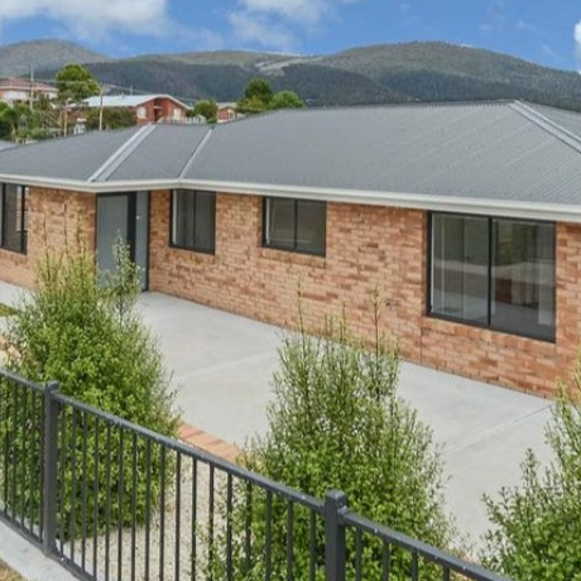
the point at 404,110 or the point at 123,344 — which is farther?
the point at 404,110

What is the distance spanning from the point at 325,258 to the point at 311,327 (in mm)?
1195

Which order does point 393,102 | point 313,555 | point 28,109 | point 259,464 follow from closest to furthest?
point 313,555, point 259,464, point 393,102, point 28,109

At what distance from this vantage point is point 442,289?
10.8m

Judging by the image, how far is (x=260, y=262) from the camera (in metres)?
13.6

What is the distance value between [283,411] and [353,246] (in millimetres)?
8090

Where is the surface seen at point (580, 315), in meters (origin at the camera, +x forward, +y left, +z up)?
(9.15, -3.53, -0.29)

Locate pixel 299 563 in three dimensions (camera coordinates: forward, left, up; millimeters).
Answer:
(3646, -44, -1288)

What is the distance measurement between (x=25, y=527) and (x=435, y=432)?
4.48 meters

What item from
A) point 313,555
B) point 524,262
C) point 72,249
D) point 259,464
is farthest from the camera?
point 72,249

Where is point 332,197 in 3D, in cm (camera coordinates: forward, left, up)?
(1170, -67, 148)

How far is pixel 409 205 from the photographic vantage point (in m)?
10.6

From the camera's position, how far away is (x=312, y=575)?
3.38 meters

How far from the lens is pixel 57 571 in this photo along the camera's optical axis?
5028 millimetres

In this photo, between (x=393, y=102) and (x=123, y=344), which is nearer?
(x=123, y=344)

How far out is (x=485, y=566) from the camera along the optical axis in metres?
3.29

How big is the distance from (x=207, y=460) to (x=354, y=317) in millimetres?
8208

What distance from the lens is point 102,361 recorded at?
5582mm

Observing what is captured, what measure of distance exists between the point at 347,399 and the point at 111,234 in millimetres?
13081

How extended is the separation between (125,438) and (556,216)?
19.6ft

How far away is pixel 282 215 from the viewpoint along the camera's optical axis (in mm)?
13324

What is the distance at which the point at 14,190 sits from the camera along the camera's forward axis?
1710 centimetres

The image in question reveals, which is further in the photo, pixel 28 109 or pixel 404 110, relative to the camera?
pixel 28 109
